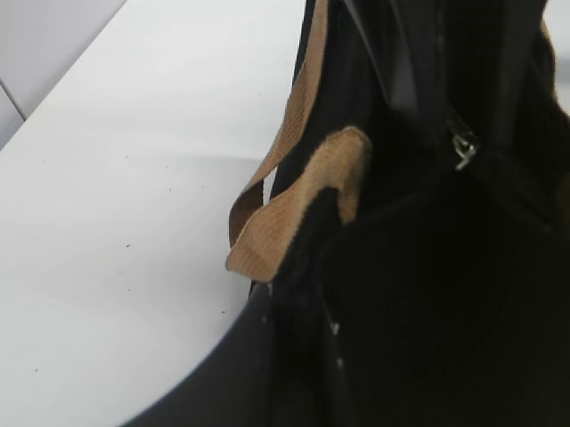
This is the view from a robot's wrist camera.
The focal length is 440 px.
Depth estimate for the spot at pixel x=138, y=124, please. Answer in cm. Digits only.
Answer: 33.5
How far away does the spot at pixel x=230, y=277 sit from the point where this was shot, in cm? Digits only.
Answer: 24.9
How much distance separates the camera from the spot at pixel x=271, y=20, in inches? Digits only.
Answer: 17.0
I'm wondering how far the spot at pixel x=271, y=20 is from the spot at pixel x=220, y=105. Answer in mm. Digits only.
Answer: 134
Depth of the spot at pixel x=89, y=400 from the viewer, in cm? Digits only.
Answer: 20.6
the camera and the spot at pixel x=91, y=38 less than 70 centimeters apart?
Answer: Yes.
